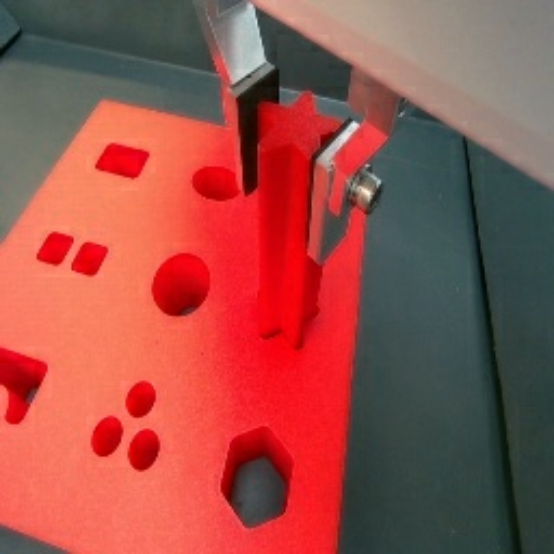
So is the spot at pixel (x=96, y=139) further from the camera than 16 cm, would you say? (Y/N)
Y
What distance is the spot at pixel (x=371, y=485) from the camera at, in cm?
21.3 cm
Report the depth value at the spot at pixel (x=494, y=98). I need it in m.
0.062 m
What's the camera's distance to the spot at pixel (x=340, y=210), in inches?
4.4 in
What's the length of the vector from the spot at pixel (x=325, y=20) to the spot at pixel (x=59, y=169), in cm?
24.2 cm
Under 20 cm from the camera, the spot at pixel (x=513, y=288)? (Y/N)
N
